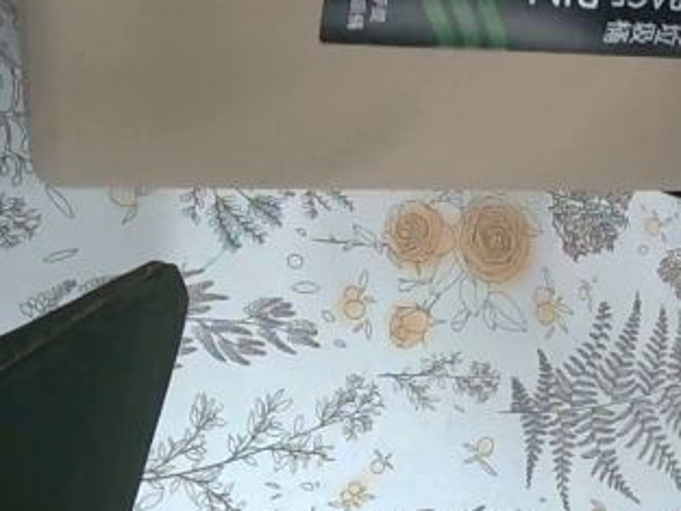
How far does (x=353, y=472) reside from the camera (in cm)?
35.0

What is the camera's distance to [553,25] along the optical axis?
19.6 cm

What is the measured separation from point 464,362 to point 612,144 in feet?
0.536

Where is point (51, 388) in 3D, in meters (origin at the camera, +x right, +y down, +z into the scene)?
(-0.034, 0.015, 0.108)

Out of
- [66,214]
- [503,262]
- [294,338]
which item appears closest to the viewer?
[66,214]

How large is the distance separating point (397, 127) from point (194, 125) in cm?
4.9

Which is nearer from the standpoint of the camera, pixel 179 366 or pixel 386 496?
pixel 179 366

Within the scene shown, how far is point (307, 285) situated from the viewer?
1.128 feet

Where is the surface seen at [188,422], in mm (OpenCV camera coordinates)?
(-54, 60, 324)

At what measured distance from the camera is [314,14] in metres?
0.185

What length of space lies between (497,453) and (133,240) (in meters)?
0.181

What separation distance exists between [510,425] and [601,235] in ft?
0.337

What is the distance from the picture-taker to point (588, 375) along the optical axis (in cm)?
40.0

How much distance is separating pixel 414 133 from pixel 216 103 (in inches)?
1.98

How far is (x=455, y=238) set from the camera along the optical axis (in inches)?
14.65

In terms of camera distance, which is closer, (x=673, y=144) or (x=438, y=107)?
(x=438, y=107)

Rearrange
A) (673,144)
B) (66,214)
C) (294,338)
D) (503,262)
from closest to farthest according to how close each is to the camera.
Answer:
(673,144) < (66,214) < (294,338) < (503,262)

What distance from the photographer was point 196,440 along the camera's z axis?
1.066ft

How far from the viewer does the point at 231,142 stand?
20.9 cm

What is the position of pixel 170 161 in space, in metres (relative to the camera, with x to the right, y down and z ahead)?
(-0.041, -0.023, 0.213)

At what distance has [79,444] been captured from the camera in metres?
0.117

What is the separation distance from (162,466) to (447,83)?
0.615 ft

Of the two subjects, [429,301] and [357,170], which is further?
[429,301]
